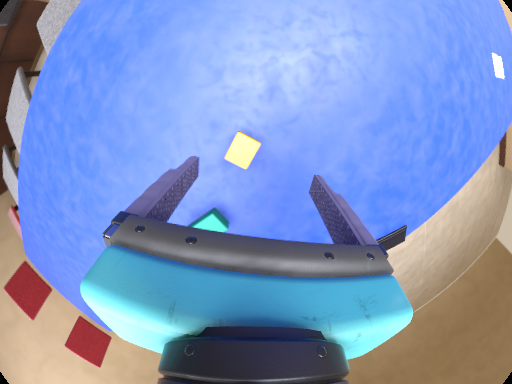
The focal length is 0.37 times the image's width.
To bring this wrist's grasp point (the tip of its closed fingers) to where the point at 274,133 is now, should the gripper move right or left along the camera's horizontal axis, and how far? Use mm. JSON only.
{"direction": "right", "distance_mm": 32}

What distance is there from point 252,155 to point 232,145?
3.9cm

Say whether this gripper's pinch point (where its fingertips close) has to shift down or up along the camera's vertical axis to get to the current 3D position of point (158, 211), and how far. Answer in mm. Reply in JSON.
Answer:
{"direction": "down", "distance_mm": 32}

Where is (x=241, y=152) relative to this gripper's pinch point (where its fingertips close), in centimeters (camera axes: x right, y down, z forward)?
(-2.5, -4.9, 11.2)

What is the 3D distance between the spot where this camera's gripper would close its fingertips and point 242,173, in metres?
0.147

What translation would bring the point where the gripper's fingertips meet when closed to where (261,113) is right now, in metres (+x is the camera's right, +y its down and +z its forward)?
(0.009, -0.114, 0.094)

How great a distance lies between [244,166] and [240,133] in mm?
59

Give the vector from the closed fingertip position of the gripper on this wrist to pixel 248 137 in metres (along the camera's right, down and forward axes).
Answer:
(-0.013, -0.073, 0.101)

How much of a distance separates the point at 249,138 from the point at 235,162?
0.162ft

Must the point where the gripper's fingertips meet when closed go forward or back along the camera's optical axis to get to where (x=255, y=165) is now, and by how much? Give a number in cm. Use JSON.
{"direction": "forward", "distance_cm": 13.7}

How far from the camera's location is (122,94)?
273 millimetres

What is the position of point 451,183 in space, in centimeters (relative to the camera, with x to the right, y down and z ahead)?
(59.8, -2.6, 35.3)

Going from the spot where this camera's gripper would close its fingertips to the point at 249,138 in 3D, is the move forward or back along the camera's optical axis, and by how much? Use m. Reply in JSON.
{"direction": "forward", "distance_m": 0.101}

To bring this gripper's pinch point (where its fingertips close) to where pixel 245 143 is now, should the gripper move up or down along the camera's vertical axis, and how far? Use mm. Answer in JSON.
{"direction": "up", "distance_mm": 63}

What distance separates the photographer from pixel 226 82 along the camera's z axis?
0.907ft

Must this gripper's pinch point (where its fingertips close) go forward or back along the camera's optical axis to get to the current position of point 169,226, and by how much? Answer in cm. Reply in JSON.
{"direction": "back", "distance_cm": 13.2}

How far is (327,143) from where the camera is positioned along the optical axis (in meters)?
0.323

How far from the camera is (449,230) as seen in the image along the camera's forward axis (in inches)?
56.35

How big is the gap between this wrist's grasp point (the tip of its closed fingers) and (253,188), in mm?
159

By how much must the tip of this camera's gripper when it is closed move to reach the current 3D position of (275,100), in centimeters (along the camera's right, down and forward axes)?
(3.3, -13.5, 8.3)
